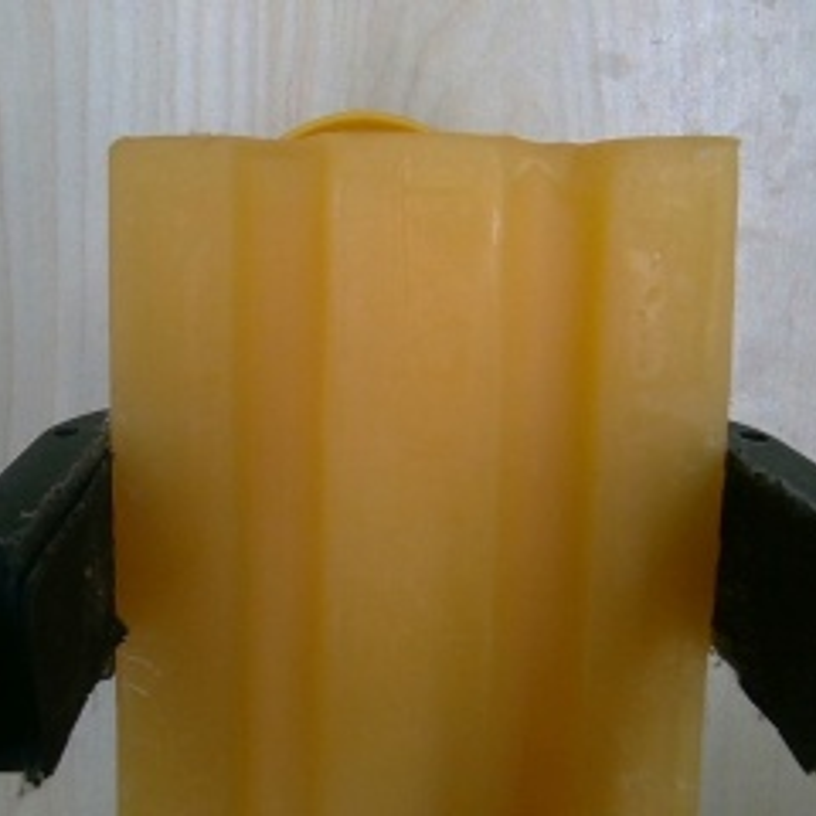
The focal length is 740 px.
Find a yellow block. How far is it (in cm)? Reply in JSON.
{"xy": [419, 307], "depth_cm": 7.1}
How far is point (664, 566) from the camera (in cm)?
7.7
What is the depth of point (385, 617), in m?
0.075
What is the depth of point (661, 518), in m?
0.076
